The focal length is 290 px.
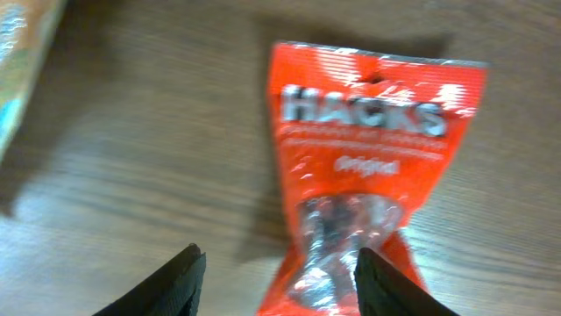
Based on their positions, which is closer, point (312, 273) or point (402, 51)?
point (312, 273)

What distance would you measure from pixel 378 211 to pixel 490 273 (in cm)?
14.9

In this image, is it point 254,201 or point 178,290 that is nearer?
point 178,290

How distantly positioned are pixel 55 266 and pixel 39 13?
152 mm

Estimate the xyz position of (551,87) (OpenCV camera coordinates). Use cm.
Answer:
(17.4, -4.4, 17.9)

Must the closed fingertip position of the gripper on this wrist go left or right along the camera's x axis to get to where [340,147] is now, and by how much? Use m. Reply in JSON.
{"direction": "right", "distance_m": 0.033}

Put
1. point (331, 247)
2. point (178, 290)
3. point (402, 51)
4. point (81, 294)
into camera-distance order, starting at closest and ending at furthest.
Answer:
point (178, 290) → point (331, 247) → point (402, 51) → point (81, 294)

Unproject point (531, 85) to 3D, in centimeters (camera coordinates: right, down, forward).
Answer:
(16.0, -4.5, 17.7)

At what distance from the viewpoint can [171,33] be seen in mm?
149

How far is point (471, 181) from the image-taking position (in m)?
0.193

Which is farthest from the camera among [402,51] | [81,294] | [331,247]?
[81,294]

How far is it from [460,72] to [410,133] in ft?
0.144

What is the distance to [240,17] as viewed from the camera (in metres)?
0.150

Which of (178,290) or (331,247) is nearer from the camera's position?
(178,290)

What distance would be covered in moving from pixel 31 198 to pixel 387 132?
0.683 feet

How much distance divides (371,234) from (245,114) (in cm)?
9.4

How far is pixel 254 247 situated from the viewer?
192 millimetres

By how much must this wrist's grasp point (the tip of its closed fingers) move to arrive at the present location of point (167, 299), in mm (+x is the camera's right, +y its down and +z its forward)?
(-26, -1, -27)

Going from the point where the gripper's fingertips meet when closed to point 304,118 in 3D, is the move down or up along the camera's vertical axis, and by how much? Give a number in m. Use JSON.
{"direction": "up", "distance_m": 0.055}

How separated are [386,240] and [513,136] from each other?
121 millimetres

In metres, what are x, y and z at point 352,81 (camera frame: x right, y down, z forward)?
(0.039, -0.040, 0.148)

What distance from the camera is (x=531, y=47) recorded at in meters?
0.170

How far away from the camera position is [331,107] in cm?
14.9

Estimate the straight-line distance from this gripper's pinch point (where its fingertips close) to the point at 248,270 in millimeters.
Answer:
112

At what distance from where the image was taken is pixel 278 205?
184 millimetres

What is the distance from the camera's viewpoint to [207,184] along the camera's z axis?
17.6cm

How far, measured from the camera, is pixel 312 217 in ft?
0.476
